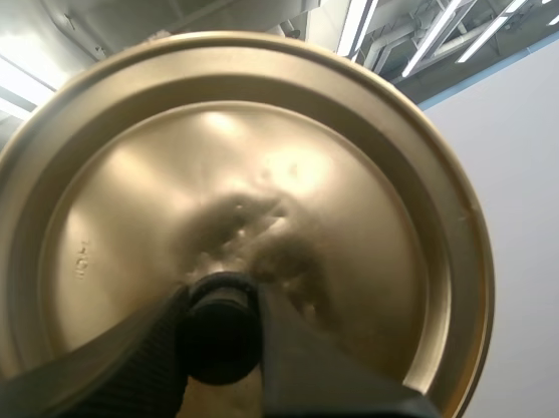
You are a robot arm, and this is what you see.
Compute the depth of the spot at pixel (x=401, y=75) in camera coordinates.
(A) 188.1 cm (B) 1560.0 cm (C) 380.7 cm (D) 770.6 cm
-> C
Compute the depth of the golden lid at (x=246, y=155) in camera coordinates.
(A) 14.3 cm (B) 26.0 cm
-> A
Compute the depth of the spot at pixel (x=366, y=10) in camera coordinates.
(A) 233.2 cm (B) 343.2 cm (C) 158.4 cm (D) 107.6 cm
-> A
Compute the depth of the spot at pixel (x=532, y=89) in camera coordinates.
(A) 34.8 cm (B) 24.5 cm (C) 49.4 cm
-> C
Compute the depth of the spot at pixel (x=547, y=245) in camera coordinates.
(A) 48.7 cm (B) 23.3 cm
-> A
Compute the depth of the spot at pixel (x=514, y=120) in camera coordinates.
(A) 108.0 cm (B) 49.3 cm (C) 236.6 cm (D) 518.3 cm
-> B
